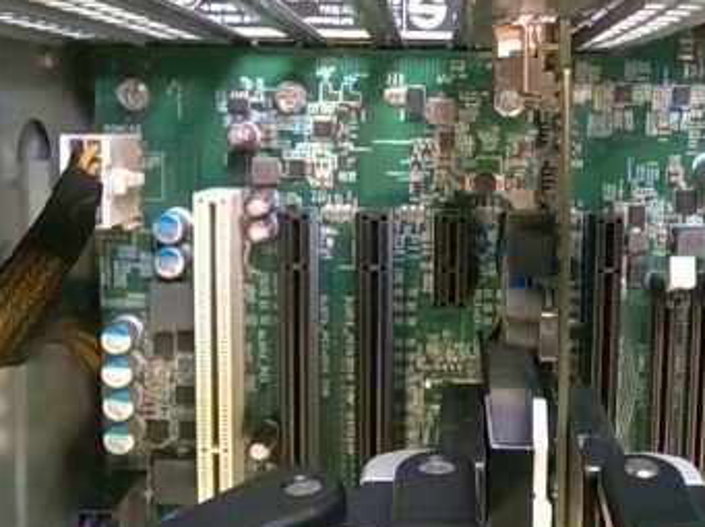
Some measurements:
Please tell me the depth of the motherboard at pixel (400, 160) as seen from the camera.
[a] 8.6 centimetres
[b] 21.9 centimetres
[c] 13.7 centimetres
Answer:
[b]
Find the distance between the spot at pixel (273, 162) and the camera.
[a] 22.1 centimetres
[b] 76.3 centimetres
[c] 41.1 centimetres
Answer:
[a]
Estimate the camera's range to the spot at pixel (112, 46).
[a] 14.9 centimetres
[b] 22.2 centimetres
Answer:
[b]
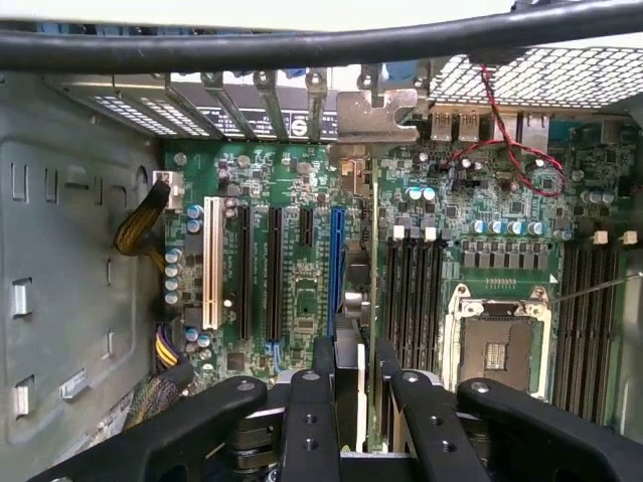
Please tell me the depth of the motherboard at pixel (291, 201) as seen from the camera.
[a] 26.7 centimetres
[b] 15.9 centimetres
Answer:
[a]
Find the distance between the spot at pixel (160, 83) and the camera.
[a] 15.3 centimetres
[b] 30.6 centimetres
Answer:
[a]
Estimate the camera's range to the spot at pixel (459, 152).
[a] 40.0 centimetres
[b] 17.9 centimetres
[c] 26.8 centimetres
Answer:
[c]
